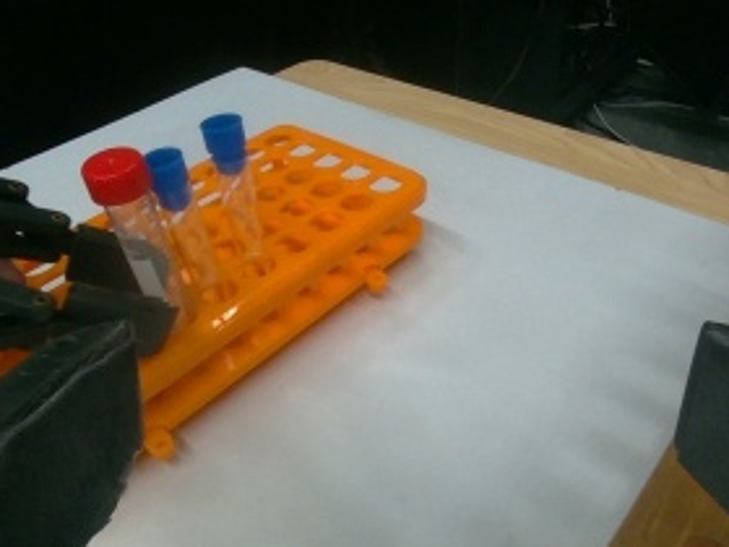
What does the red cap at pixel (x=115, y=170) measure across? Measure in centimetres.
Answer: 2.0 cm
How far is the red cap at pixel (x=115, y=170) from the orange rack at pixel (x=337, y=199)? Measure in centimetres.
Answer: 13.4 cm
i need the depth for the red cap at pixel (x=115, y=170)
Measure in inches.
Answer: 7.2 in
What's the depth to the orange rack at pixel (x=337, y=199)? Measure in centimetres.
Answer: 29.7 cm
